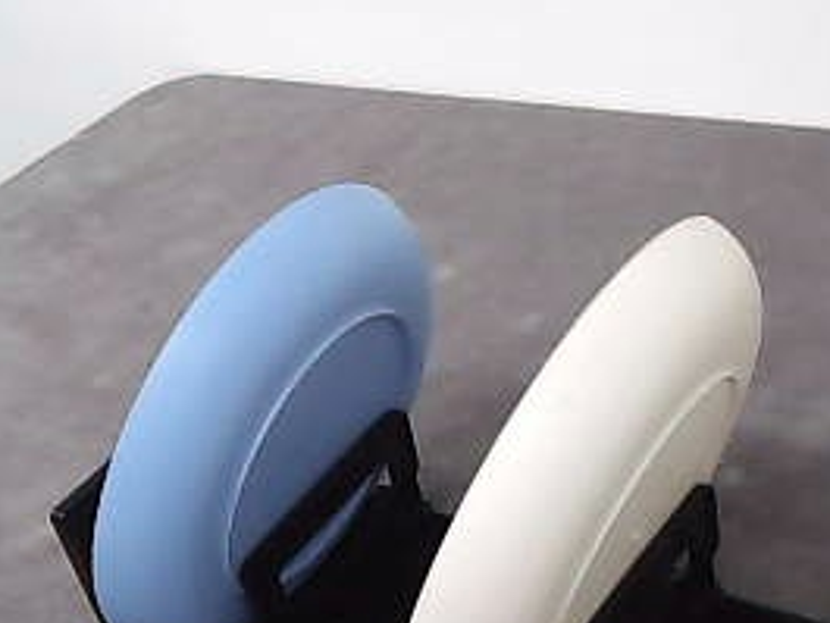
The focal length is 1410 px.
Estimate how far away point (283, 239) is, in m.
0.484
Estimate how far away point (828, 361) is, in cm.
64.7
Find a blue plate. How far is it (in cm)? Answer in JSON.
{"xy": [302, 342], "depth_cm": 48.7}
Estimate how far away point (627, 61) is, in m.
0.873
